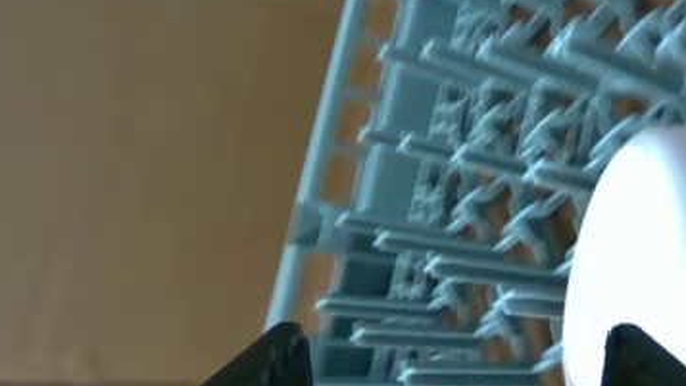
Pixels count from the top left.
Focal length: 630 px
more distant of the surface at (175, 223) / the rack at (598, 22) - the surface at (175, 223)
more remote of the surface at (375, 64) and the surface at (533, 73) - the surface at (375, 64)
the surface at (212, 41) distance from lens - 583 millimeters
depth to the surface at (327, 342) - 459 millimeters
depth reading for the surface at (287, 33) - 607 millimeters
lens-to-surface at (352, 39) distance - 430 millimeters
